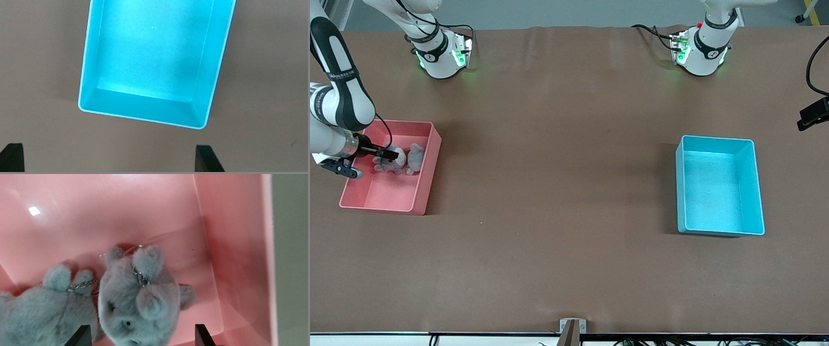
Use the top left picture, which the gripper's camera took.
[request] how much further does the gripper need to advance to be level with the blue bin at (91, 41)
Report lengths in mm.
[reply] 397 mm
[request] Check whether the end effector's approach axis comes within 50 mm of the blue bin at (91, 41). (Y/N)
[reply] N
